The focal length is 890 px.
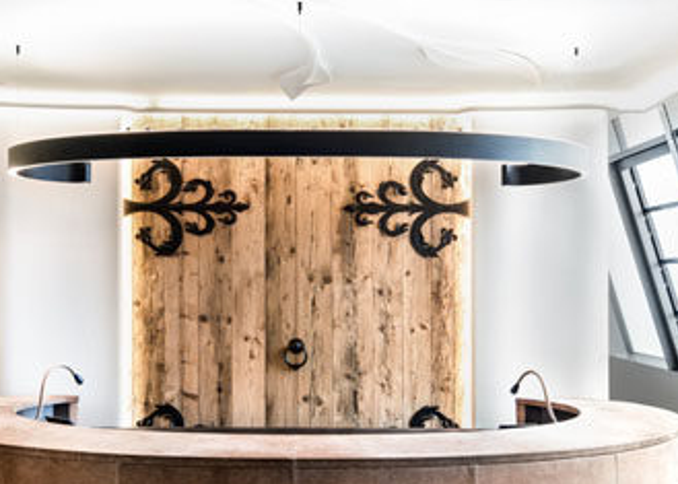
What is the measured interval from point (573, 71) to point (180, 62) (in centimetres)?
248

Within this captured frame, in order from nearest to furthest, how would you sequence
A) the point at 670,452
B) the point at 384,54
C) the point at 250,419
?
the point at 670,452, the point at 384,54, the point at 250,419

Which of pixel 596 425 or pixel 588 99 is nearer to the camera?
pixel 596 425

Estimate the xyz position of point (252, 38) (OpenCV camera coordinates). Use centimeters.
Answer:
(-48, -110, 487)

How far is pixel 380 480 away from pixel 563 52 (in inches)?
131

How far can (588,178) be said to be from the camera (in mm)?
6532

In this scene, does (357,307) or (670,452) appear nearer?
(670,452)

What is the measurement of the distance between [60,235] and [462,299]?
2945mm

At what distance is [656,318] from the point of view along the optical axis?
783cm

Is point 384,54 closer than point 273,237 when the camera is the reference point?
Yes

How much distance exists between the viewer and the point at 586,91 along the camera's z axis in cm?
651

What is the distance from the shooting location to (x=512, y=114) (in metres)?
6.65

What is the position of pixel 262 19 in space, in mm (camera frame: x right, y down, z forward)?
(-398, -1117, 4565)

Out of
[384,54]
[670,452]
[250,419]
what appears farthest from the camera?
[250,419]

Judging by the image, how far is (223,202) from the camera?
648 centimetres

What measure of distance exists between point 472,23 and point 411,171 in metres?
1.99

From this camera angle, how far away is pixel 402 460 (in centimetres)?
301

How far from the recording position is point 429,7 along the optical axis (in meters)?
4.51

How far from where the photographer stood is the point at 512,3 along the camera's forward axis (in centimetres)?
449

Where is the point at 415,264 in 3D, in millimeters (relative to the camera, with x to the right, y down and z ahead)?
(541, 175, 6668)

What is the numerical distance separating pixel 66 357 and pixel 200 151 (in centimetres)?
315

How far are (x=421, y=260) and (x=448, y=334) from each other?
580mm

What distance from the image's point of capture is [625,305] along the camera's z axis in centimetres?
879
